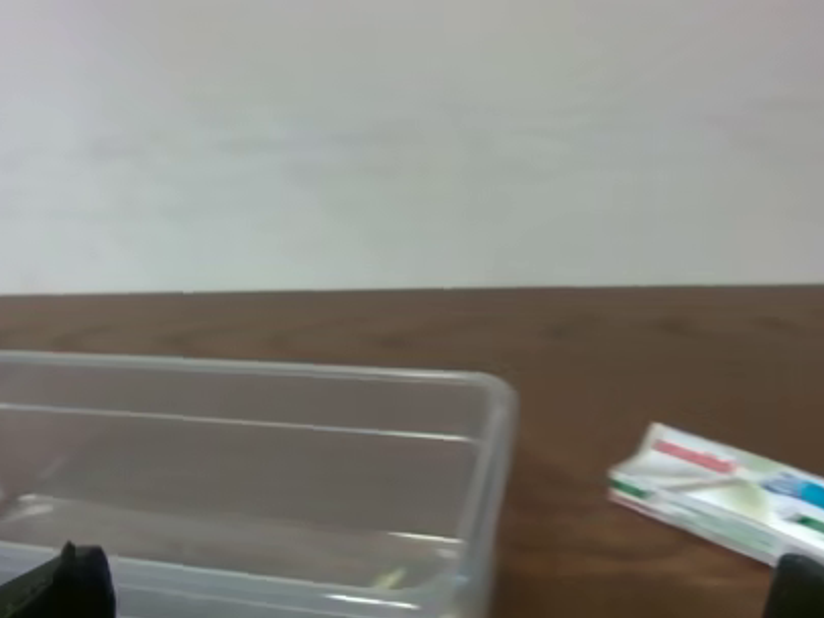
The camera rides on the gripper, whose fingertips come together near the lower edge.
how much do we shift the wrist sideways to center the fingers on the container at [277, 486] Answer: Left: 87 mm.
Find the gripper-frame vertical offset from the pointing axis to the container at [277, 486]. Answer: Down: 135 mm.
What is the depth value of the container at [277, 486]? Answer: Approximately 352 mm.
